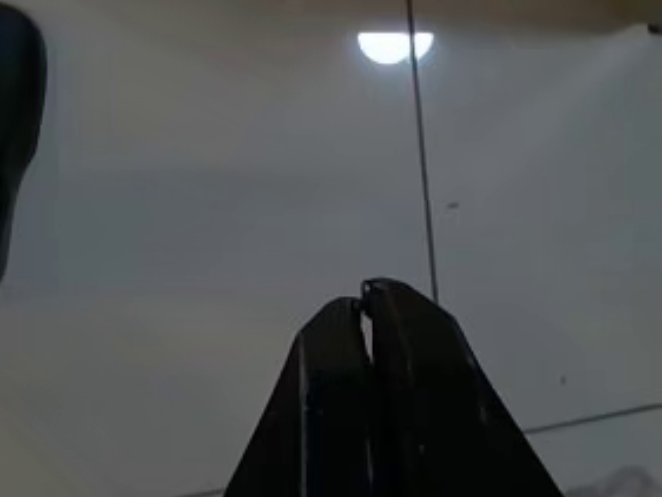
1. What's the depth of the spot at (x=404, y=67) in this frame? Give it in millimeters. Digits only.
667
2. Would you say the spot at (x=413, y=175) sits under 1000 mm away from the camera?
Yes
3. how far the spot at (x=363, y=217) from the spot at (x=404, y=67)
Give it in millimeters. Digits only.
111
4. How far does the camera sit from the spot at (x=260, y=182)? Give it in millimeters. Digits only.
664
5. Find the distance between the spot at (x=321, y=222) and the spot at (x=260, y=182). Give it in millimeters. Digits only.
53
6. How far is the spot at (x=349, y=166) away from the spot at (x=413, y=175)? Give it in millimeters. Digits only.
48
